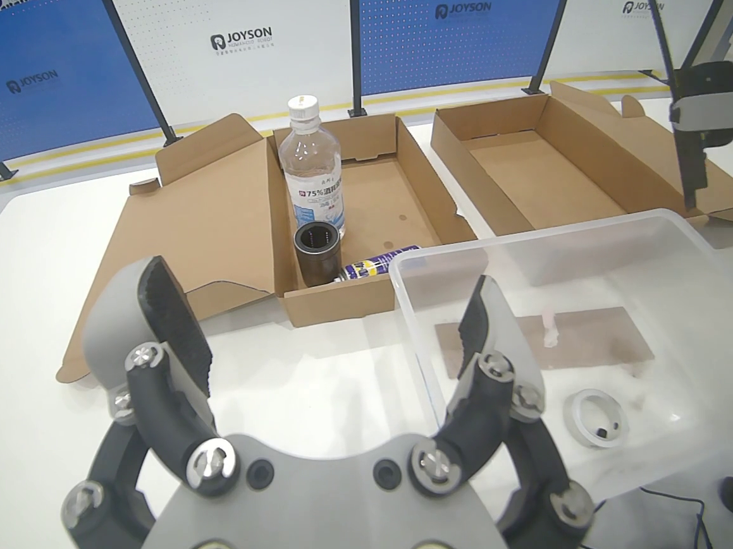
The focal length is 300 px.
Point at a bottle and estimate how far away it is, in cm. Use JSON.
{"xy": [311, 165], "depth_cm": 31.5}
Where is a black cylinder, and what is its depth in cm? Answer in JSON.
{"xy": [316, 251], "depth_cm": 31.6}
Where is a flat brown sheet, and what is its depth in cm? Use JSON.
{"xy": [589, 335], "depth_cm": 30.3}
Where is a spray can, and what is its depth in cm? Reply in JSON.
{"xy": [373, 265], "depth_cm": 33.2}
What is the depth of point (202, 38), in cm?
190.6
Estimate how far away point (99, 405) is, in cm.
30.6
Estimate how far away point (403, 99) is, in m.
2.356
